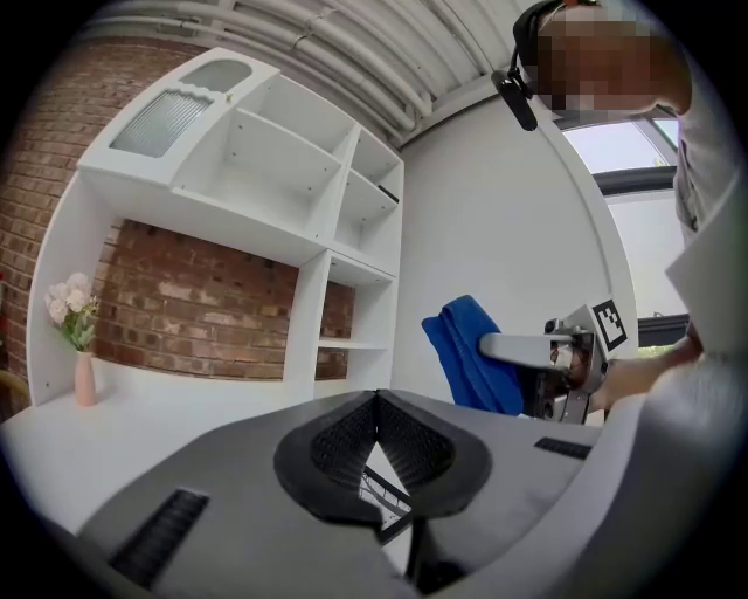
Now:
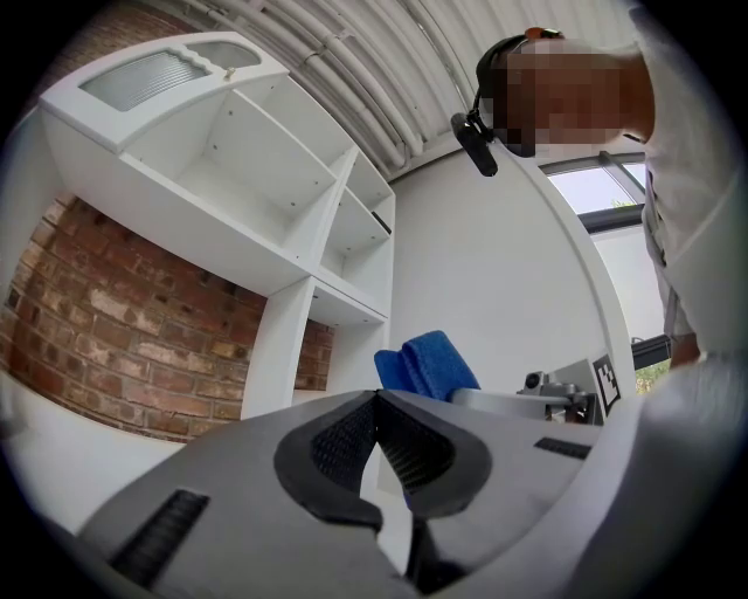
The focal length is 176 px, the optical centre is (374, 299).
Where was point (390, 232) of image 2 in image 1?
[398, 200]
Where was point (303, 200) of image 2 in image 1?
[317, 184]
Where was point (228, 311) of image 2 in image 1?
[270, 281]
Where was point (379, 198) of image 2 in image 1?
[388, 168]
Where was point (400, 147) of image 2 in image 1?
[408, 110]
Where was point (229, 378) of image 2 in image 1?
[275, 331]
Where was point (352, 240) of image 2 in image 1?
[364, 212]
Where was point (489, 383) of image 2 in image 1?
hidden
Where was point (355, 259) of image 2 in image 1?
[370, 227]
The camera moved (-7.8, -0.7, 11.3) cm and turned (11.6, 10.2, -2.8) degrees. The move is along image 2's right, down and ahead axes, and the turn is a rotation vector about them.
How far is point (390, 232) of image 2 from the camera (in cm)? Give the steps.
Match in image 1: (398, 200)
Lens distortion: too large to triangulate
Depth by eye: about 66.8 cm
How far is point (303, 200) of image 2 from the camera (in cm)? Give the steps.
Match in image 1: (317, 184)
Lens distortion: too large to triangulate
Depth by eye: about 52.1 cm
